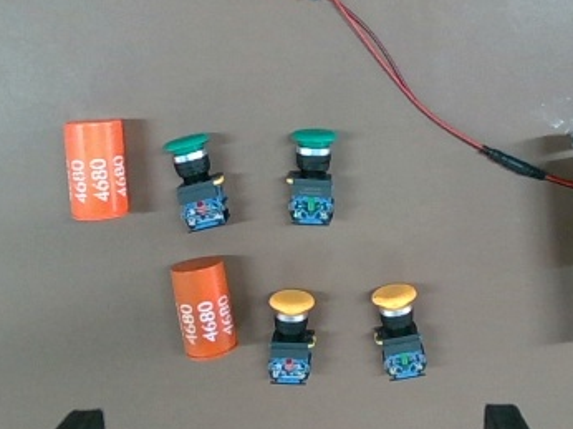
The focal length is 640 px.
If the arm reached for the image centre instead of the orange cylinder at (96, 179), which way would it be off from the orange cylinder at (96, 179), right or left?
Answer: right
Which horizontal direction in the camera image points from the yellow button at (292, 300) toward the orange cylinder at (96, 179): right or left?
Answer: left
